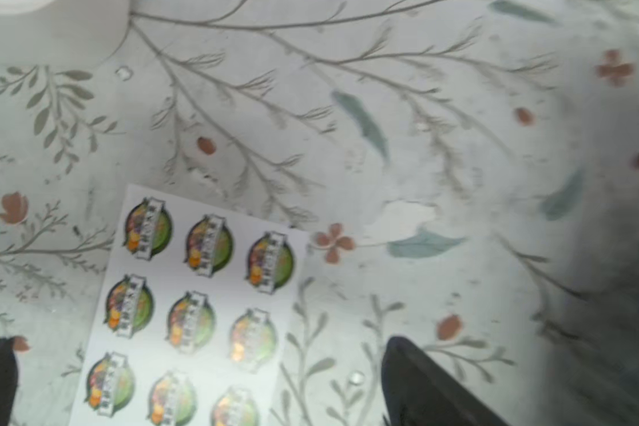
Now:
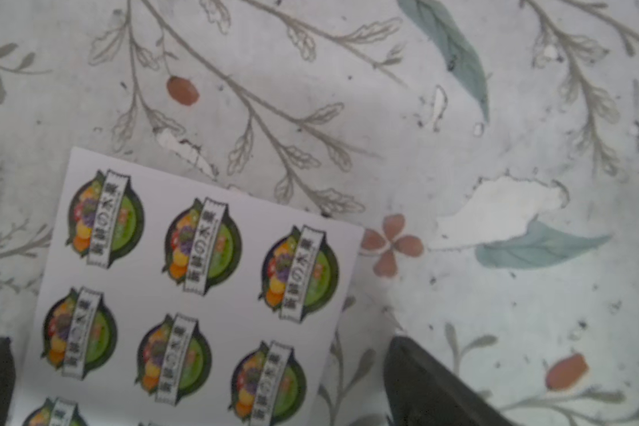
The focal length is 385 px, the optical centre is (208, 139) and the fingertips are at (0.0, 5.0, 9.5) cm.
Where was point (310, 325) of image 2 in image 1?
[278, 296]
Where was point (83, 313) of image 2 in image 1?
[132, 292]
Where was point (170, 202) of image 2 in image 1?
[189, 217]
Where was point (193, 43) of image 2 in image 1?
[213, 117]
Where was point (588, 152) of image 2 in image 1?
[449, 185]
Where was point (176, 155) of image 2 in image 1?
[201, 185]
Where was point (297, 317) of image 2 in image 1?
[270, 291]
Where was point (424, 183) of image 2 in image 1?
[353, 204]
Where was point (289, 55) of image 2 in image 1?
[270, 125]
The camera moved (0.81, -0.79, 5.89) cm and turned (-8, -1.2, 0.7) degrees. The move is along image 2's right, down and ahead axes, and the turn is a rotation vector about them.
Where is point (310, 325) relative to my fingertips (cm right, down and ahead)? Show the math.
Same point in image 1: (278, 296)
Lens distortion: small
With the camera's turn undone = (278, 296) rotated by (8, 1.2, -0.7) degrees = (285, 236)
Parallax in y = 236 - 325 = -89 px
Pixels from centre = 236 - 139 = 97 px
Depth = (focal length * move down - pixels from centre * move ahead) / parallax = (385 * (-0.79) - 97 * 5.89) / (-89) = (-304.15 - 571.33) / (-89) = -875.48 / (-89) = 9.8 cm
Right of the camera: about 2.6 cm
Down from the camera: about 4.5 cm
From the fingertips = (right, down, depth) - fingertips = (2.6, 4.5, 9.8) - (0.0, 5.0, 9.5) = (2.6, -0.5, 0.3) cm
Between the fingers? maybe
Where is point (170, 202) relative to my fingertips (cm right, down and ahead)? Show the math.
Same point in image 1: (189, 217)
Lens distortion: small, but non-square pixels can throw off triangulation
Depth by eye: about 9.4 cm
Right of the camera = (x - centre x) * depth / focal length = (170 - 208) * 9.4 / 385 = -0.9 cm
Down from the camera = (y - centre y) * depth / focal length = (202 - 139) * 9.4 / 385 = 1.5 cm
From the fingertips = (right, down, depth) - fingertips = (-0.9, 1.5, 9.4) - (0.0, 5.0, 9.5) = (-0.9, -3.5, -0.1) cm
Between the fingers? no
